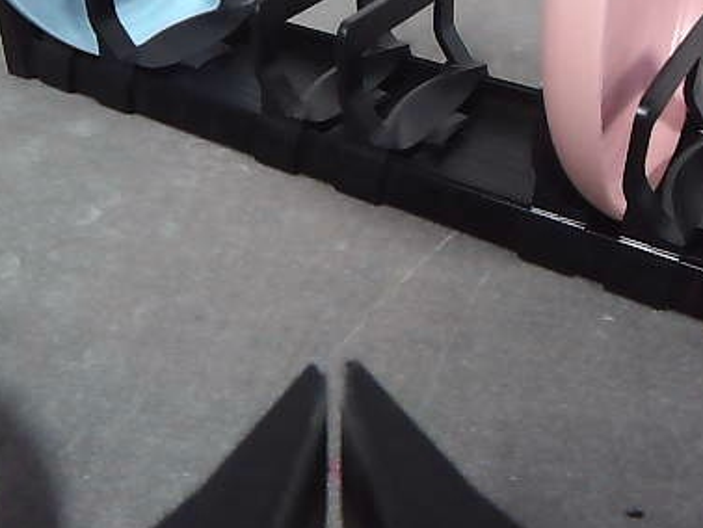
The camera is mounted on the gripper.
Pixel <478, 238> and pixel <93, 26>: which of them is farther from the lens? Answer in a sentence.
The farther one is pixel <93, 26>.
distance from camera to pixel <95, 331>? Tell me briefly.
Depth: 0.305m.
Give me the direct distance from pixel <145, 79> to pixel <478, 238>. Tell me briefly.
Just about 0.191m.
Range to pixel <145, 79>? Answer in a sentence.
I'd say 0.421m.
